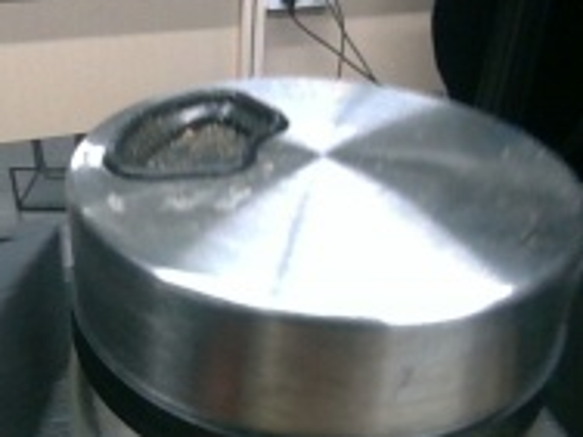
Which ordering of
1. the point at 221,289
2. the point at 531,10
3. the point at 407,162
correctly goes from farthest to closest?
the point at 531,10, the point at 407,162, the point at 221,289

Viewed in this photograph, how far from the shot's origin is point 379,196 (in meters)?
0.07

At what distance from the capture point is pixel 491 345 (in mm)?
63

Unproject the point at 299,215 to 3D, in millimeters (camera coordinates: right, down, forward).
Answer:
(1, 0, 68)

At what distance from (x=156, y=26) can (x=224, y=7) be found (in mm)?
181

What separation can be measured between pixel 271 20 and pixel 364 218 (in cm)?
174.2

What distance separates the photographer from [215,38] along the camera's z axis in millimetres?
1683

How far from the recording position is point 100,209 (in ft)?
0.22

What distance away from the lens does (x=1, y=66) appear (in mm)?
1465

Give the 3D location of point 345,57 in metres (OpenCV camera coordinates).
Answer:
(0.145, -0.444, 1.868)

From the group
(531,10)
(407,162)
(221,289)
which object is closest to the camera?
(221,289)

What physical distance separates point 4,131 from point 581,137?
1.26 metres

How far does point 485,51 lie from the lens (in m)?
1.48

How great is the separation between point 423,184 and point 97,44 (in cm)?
159.6

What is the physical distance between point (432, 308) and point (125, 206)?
0.03m

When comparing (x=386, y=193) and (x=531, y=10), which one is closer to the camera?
(x=386, y=193)

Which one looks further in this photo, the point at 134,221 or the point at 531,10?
the point at 531,10

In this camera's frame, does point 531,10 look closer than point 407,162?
No

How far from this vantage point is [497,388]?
0.219ft

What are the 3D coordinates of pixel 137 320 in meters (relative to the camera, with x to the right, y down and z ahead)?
(-0.014, 0.010, 0.062)

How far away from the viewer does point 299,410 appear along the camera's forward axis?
0.06 meters

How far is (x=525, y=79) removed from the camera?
1.45 m
